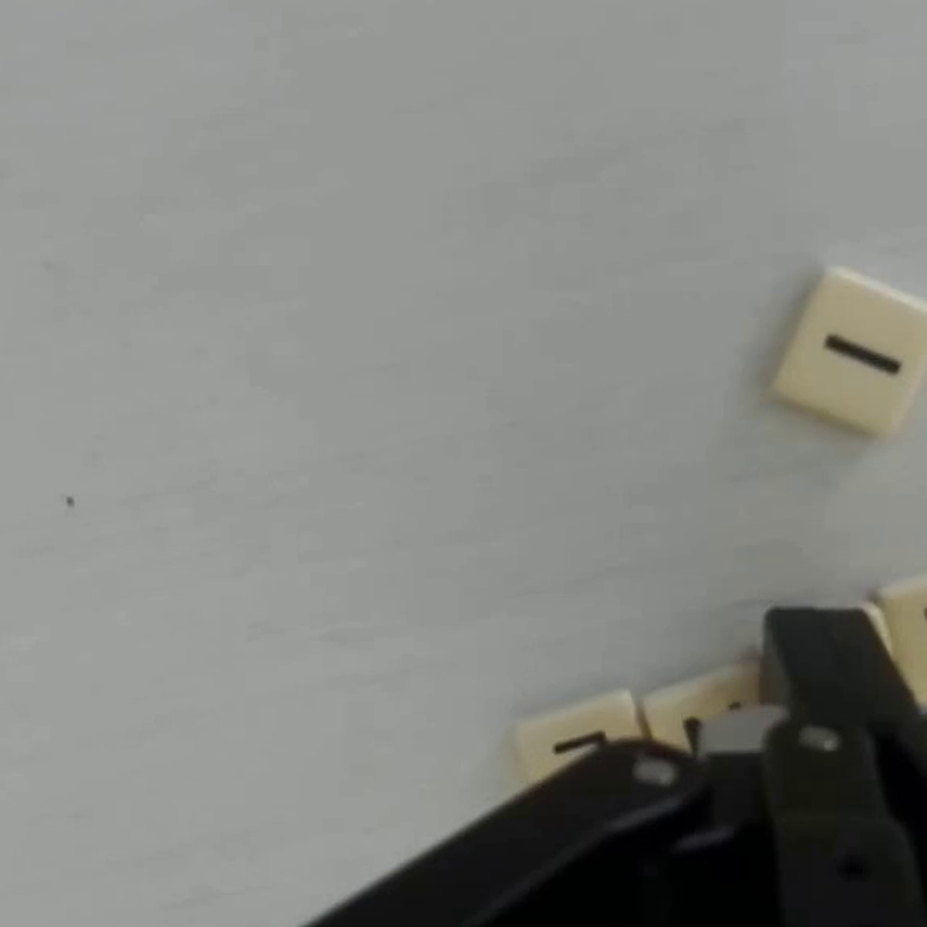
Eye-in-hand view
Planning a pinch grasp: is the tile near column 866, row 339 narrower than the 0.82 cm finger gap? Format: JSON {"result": false}
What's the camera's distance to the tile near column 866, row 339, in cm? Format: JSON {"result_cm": 15.9}
